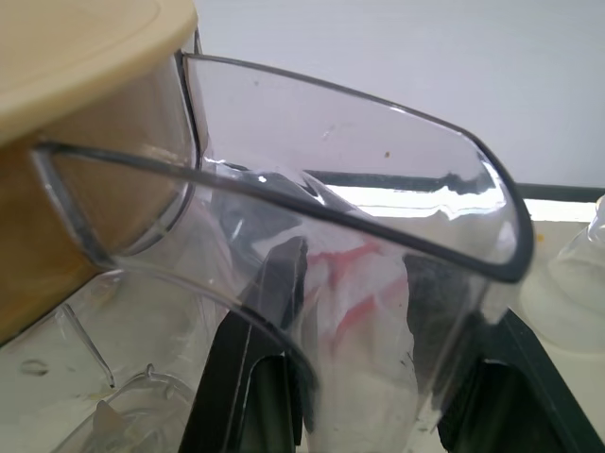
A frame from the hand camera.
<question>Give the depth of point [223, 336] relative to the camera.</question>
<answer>From the viewpoint of this photo, point [223, 336] is 0.064 meters away.</answer>
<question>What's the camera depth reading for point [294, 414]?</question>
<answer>The estimated depth of point [294, 414] from the camera is 0.072 meters.</answer>
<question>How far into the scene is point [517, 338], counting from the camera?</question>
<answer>Point [517, 338] lies at roughly 0.069 meters from the camera.</answer>
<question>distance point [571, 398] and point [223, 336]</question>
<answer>As the crow flies, point [571, 398] to point [223, 336] is 0.061 meters.</answer>
